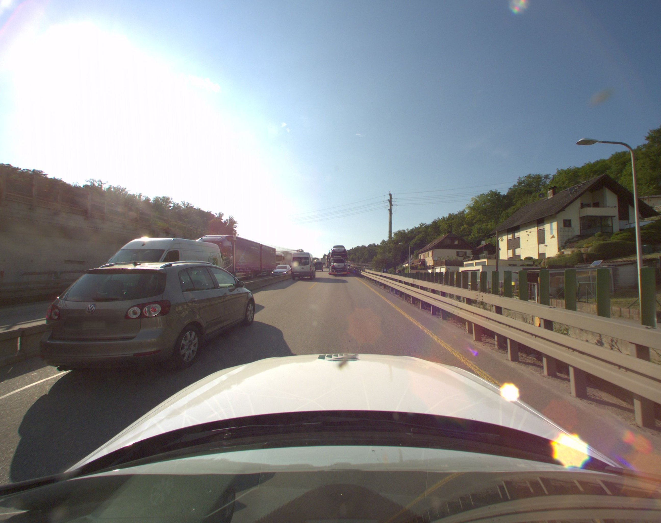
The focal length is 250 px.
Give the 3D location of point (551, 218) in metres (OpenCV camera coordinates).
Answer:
(28.39, -5.40, 32.51)

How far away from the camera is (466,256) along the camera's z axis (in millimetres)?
50967

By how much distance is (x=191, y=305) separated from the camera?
12.3ft

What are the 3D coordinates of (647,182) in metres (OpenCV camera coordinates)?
(67.40, -16.52, 53.38)

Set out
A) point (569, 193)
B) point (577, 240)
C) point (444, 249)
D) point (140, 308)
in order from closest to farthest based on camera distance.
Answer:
1. point (140, 308)
2. point (577, 240)
3. point (569, 193)
4. point (444, 249)

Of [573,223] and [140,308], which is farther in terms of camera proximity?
[573,223]

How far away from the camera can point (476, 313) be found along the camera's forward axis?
4.66 meters

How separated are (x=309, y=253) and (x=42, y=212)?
16816 mm

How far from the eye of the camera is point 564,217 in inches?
1238

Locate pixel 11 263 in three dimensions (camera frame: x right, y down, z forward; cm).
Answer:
(-1635, 17, 1247)

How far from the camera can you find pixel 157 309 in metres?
3.13

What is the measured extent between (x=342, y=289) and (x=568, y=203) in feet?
110

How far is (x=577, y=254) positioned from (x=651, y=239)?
7.23 metres

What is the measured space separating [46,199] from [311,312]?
16.1m

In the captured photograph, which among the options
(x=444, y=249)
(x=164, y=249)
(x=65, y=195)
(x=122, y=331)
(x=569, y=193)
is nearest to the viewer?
(x=122, y=331)

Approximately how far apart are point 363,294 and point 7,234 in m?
17.9

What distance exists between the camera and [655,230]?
25.3m

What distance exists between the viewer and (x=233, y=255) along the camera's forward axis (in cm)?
2106

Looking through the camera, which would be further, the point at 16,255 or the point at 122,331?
the point at 16,255

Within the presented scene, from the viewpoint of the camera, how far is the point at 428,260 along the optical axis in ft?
201

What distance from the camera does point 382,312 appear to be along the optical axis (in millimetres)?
7571

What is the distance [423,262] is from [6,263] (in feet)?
212

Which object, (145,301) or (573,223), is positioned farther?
(573,223)
